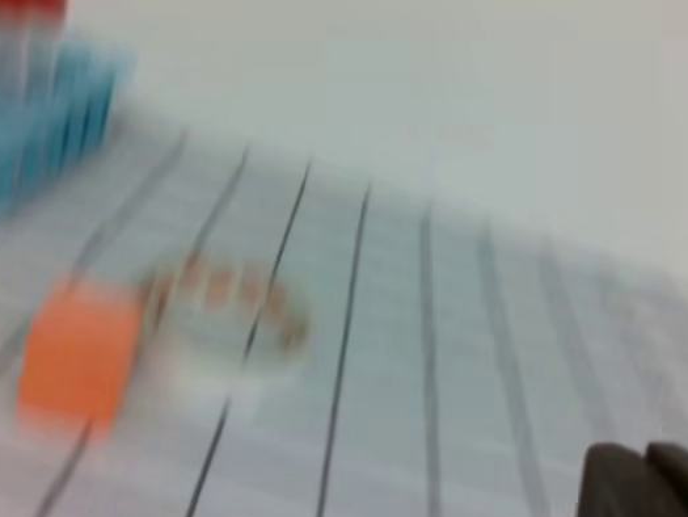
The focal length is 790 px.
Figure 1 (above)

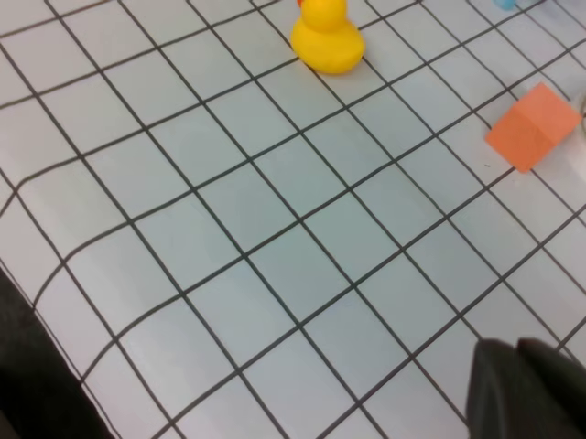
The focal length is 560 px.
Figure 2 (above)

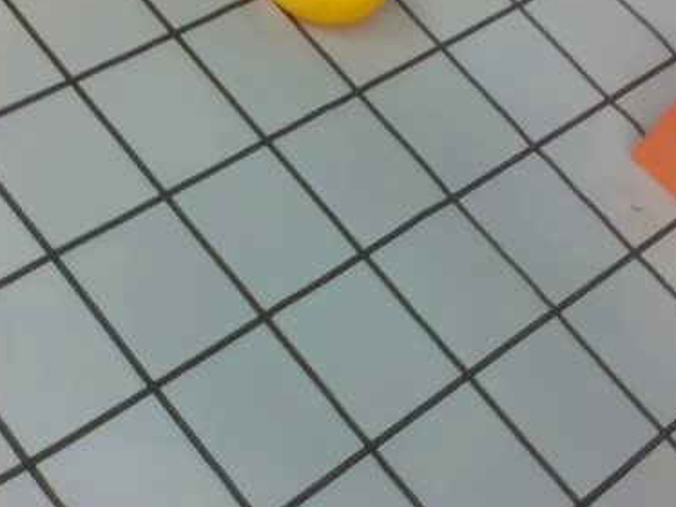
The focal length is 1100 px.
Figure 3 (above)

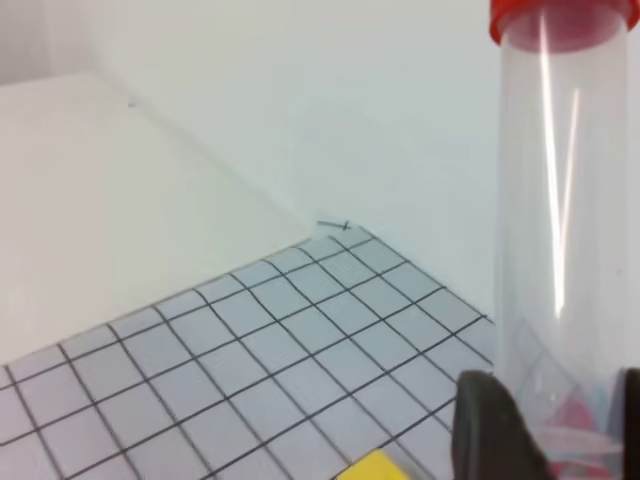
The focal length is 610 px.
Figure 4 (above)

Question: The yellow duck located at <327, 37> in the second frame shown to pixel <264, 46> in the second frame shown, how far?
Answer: About 1.7 inches, straight-line.

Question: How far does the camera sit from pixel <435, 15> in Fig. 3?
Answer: I'd say 15.7 inches.

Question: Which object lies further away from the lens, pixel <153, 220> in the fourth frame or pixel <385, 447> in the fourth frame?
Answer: It would be pixel <153, 220> in the fourth frame.

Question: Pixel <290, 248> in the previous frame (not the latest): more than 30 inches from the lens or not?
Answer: No

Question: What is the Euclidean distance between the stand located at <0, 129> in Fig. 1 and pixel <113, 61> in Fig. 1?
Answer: About 6.3 inches apart.

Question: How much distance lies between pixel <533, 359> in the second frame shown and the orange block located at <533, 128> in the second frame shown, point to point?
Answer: approx 11.7 inches

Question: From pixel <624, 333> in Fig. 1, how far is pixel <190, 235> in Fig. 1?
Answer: It's about 11.4 inches.

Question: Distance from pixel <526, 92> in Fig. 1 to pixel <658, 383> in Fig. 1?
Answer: Approximately 9.7 inches.

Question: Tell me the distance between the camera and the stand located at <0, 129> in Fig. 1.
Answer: It's 15.9 inches away.

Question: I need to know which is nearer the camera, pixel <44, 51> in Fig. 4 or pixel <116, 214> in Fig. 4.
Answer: Pixel <116, 214> in Fig. 4, by the look of it.

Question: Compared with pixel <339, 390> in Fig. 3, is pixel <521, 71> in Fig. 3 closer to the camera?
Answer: No

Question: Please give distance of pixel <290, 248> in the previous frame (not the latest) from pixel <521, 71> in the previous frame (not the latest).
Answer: My estimate is 4.7 inches.

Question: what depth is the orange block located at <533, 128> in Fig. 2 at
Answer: 13.7 inches, roughly.

